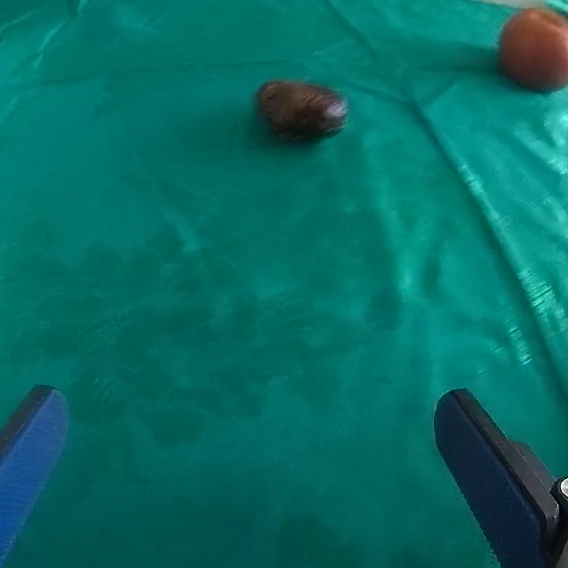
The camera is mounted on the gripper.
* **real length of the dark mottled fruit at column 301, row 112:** 0.043 m
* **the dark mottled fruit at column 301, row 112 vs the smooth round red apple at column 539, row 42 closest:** the dark mottled fruit
